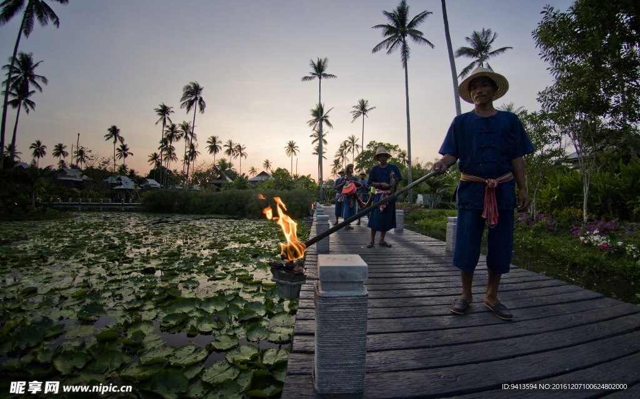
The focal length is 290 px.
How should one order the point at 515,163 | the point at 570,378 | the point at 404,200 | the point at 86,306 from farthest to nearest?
the point at 404,200, the point at 86,306, the point at 515,163, the point at 570,378

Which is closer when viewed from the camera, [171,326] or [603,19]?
[171,326]

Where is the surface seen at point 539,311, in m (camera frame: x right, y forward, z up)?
(1.94, 2.54, -0.99)

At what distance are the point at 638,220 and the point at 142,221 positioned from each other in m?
17.0

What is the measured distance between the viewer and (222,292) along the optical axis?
3602 mm

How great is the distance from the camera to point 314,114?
112 ft

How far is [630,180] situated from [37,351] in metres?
10.7

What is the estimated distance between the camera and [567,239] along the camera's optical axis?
6.95 meters

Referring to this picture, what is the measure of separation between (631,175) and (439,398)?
348 inches

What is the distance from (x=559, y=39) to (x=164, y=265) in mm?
8709

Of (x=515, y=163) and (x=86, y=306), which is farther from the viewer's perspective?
(x=86, y=306)

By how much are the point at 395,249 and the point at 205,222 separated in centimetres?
989

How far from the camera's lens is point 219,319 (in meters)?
2.79

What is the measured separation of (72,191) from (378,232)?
31852 millimetres

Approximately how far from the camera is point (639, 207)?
586cm

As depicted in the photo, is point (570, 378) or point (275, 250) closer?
point (570, 378)

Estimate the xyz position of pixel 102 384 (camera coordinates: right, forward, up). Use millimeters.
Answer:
(-1395, 1838, -1190)

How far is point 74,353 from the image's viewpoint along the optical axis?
212 cm

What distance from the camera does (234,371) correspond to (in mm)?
2008

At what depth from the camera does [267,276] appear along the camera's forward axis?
456 cm

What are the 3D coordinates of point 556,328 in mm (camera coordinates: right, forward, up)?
(1828, 2211, -993)

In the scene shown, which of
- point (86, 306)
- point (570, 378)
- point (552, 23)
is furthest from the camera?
point (552, 23)

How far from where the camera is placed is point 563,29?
5621 millimetres
